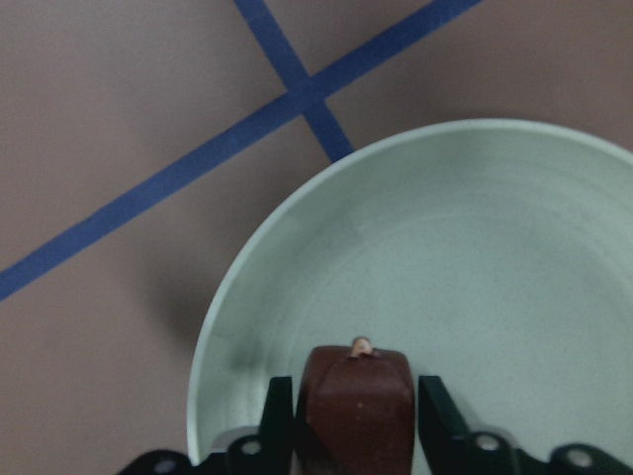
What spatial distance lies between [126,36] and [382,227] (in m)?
0.12

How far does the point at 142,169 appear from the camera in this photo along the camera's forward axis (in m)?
0.17

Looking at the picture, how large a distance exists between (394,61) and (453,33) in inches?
0.99

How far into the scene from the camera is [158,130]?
174mm

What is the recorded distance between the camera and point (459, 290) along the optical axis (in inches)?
6.77

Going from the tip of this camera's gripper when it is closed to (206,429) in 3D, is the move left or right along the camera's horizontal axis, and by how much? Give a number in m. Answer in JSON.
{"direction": "left", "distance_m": 0.050}

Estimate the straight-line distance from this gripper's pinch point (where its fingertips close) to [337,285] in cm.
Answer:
4.2

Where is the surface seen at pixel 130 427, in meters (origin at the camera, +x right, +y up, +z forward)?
(-0.074, -0.074, 0.176)

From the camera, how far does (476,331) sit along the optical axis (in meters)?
0.17

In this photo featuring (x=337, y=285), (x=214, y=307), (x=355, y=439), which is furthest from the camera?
(x=337, y=285)

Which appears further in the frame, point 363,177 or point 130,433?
point 130,433

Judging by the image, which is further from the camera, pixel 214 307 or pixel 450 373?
pixel 450 373

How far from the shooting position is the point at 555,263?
0.562 ft

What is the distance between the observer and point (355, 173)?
15.2 centimetres

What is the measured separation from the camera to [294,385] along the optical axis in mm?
171

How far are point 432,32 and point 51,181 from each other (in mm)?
156

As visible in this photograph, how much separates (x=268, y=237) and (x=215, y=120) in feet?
0.18

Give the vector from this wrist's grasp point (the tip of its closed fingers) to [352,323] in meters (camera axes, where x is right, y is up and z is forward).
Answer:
(0.000, 0.026, 0.011)

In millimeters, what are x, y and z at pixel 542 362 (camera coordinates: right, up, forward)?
(84, -48, 173)

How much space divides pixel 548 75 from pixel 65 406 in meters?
0.23

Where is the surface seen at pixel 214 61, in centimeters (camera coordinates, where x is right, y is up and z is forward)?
(-4.0, 6.6, 17.4)

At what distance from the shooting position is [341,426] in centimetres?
12.3

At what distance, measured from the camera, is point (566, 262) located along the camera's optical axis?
171 mm

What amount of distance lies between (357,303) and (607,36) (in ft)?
0.46

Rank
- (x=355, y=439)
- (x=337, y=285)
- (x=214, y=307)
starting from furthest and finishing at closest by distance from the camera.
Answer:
(x=337, y=285) > (x=214, y=307) > (x=355, y=439)

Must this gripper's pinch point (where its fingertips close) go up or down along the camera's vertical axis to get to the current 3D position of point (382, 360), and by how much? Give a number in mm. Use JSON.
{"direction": "up", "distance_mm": 23}
